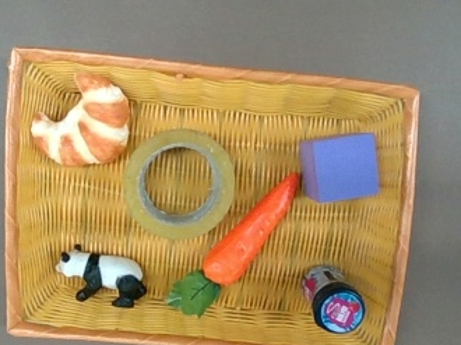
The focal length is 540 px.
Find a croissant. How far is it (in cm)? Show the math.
Location: (90, 136)
Edges: (53, 160), (120, 90)
Apparent size = √((120 - 53)² + (160 - 90)²) = 97 px
True size ≈ 9.6 cm
Depth = focal length · true size / apparent size = 540 · 9.6 / 97 = 53.4 cm
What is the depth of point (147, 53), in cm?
57.4
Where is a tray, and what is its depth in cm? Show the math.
Location: (257, 115)
Edges: (5, 190), (409, 223)
Apparent size = √((409 - 5)² + (223 - 190)²) = 405 px
True size ≈ 39.6 cm
Depth = focal length · true size / apparent size = 540 · 39.6 / 405 = 52.8 cm
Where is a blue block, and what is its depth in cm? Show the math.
Location: (338, 164)
Edges: (302, 172), (377, 164)
Apparent size = √((377 - 302)² + (172 - 164)²) = 75 px
True size ≈ 7.3 cm
Depth = focal length · true size / apparent size = 540 · 7.3 / 75 = 52.6 cm
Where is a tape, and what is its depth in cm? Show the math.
Location: (173, 226)
Edges: (125, 185), (235, 185)
Apparent size = 235 - 125 = 110 px
True size ≈ 11.0 cm
Depth = focal length · true size / apparent size = 540 · 11.0 / 110 = 54.0 cm
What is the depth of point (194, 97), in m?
0.56
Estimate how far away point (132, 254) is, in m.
0.60
